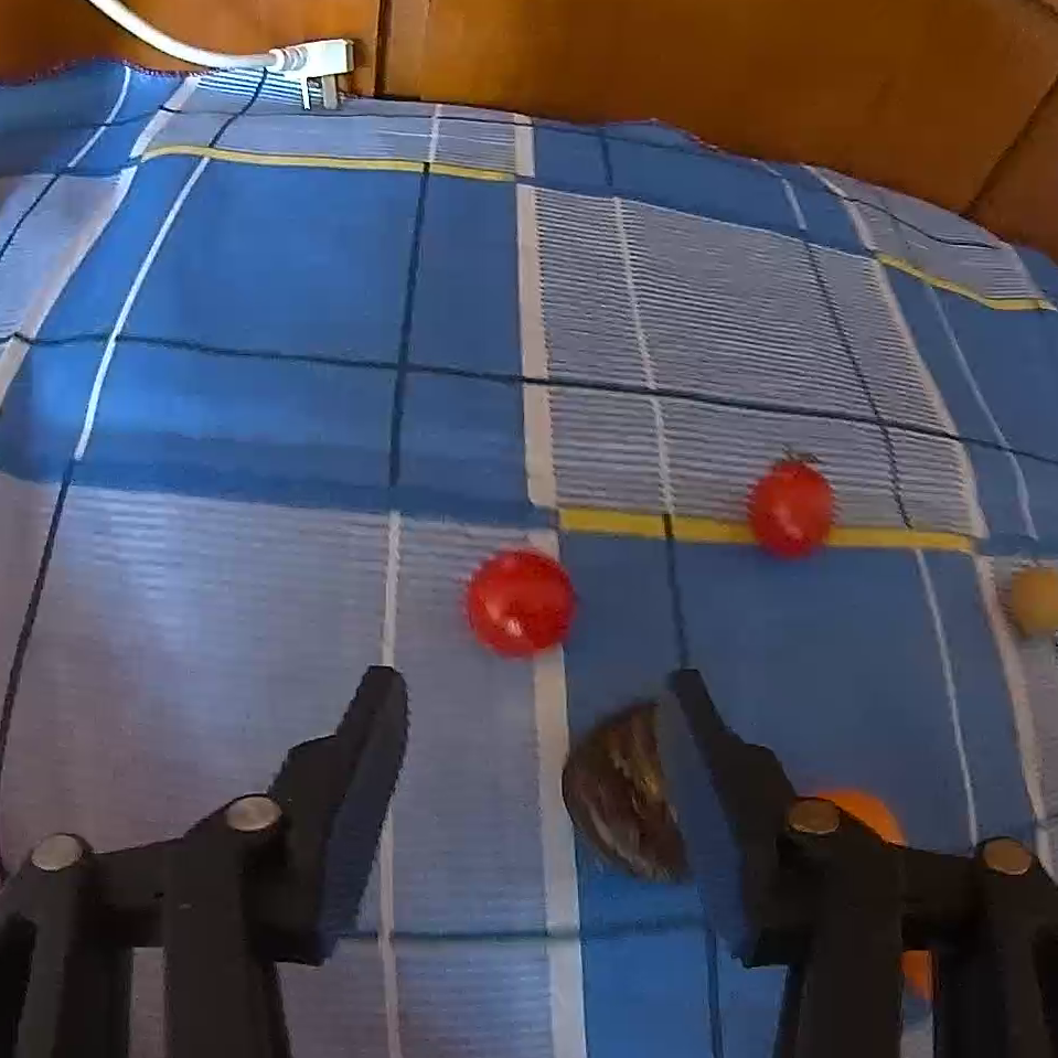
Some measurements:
- If the small tan fruit at [1040, 596] had been mistakenly moved to exactly where the small red tomato at [520, 596] is, which way would it need to go back in the image, left or right? Answer in JSON.
- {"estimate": "right"}
- If you removed whichever of the small tan fruit at [1040, 596] or the small red tomato at [520, 596] is further left in the image, which would remain? Answer in JSON.
- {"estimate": "the small tan fruit"}
